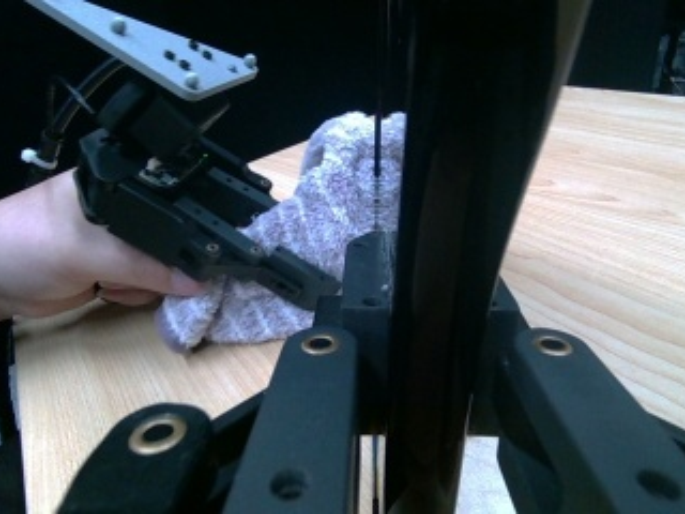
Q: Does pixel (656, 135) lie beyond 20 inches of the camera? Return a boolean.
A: False
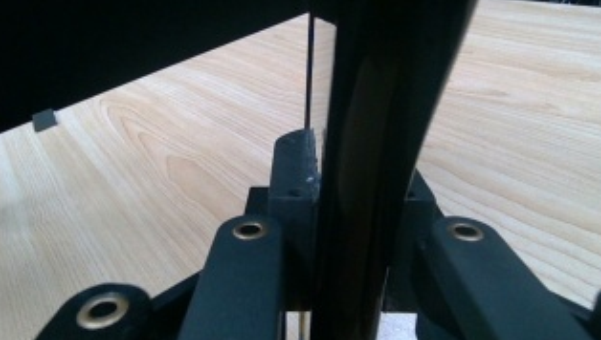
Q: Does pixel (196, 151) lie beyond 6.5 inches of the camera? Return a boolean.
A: True
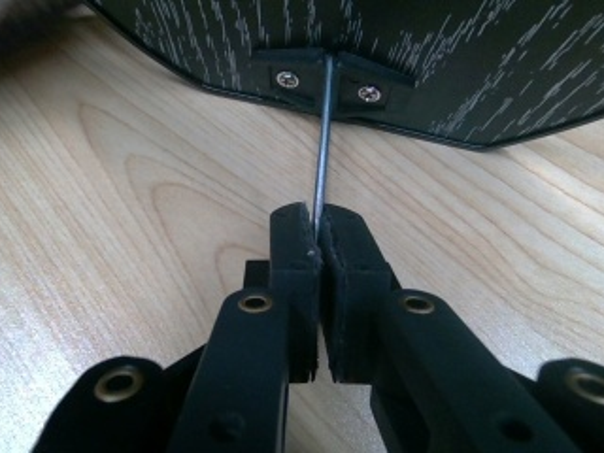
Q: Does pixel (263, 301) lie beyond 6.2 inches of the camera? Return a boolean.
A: False
